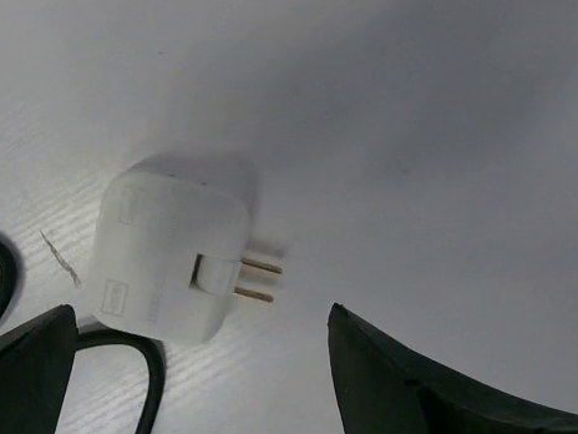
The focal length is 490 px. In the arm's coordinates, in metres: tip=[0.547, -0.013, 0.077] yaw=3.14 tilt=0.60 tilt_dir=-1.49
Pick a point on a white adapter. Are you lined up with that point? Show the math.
White adapter: pixel (175, 215)
Going straight down, the gripper lands at: (210, 273)
Error right in the picture ~ -0.012 m
Error up in the picture ~ 0.023 m
Picture right, in the arm's axes = (cos(yaw), sin(yaw)) = (cos(3.14), sin(3.14)) = (-1.000, 0.002)
Picture up, in the arm's axes = (-sin(yaw), cos(yaw)) = (-0.002, -1.000)
Move = error right * picture right + error up * picture up = -0.012 * (-1.000, 0.002) + 0.023 * (-0.002, -1.000) = (0.012, -0.023) m
Goal = tip + move = (0.547, -0.013) + (0.012, -0.023) = (0.559, -0.036) m
Distance to move = sqrt(0.012**2 + (-0.023)**2) = 0.026 m
Lined up (within 0.02 m)? 0.026 >= 0.02, so no
